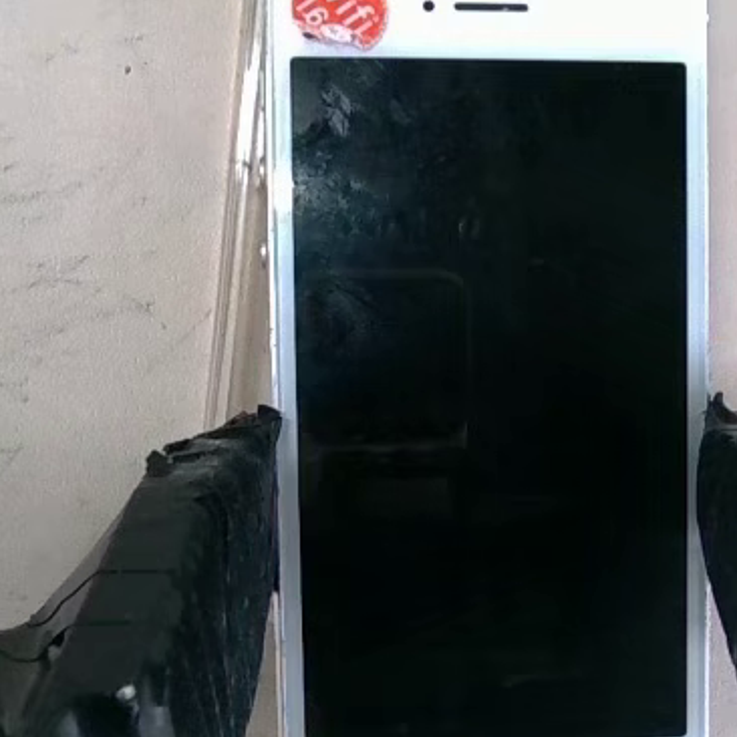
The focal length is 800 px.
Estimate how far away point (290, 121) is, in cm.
9.5
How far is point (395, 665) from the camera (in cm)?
9.5
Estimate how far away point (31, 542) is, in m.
0.106
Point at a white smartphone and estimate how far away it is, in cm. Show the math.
Location: (490, 395)
Opposite edges: (274, 397), (707, 394)
Apparent span = √((707 − 274)² + (397 − 394)²) = 433 px
Actual span ≈ 5.3 cm
Distance from the camera = focal length × actual span ÷ apparent span = 800 × 5.3 ÷ 433 = 9.8 cm
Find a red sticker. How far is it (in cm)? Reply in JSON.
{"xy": [337, 5], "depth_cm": 9.4}
